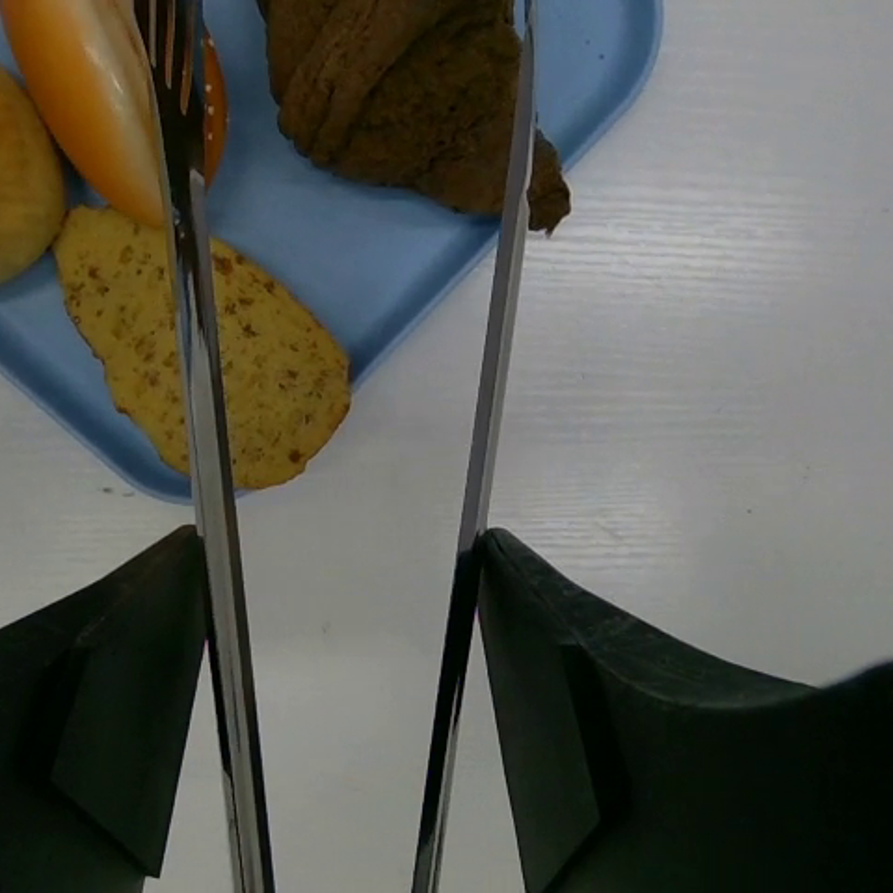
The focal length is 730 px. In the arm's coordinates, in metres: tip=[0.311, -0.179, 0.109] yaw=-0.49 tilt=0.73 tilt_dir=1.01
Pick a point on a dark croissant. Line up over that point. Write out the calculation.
Dark croissant: at (395, 92)
Where the gripper would land: (340, 457)
Gap right in the image ≈ 0.015 m
Gap up in the image ≈ 0.100 m
Image right, in the arm's axes = (cos(yaw), sin(yaw)) = (cos(-0.49), sin(-0.49)) = (0.882, -0.471)
Image up, in the arm's axes = (-sin(yaw), cos(yaw)) = (0.471, 0.882)
Move = gap right × image right + gap up × image up = 0.015 × (0.882, -0.471) + 0.100 × (0.471, 0.882) = (0.060, 0.081) m
Goal = tip + move = (0.311, -0.179) + (0.060, 0.081) = (0.371, -0.098) m
Length of the move = √(0.060² + 0.081²) = 0.101 m
Lined up before moving (within 0.02 m)? 0.101 ≥ 0.02, so no
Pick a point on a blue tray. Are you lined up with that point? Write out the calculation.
Blue tray: at (371, 259)
Where the gripper would land: (340, 457)
Gap right in the image ≈ 0.011 m
Gap up in the image ≈ 0.065 m
Image right, in the arm's axes = (cos(yaw), sin(yaw)) = (cos(-0.49), sin(-0.49)) = (0.882, -0.471)
Image up, in the arm's axes = (-sin(yaw), cos(yaw)) = (0.471, 0.882)
Move = gap right × image right + gap up × image up = 0.011 × (0.882, -0.471) + 0.065 × (0.471, 0.882) = (0.040, 0.052) m
Goal = tip + move = (0.311, -0.179) + (0.040, 0.052) = (0.351, -0.127) m
Length of the move = √(0.040² + 0.052²) = 0.066 m
Lined up (within 0.02 m)? 0.066 ≥ 0.02, so no
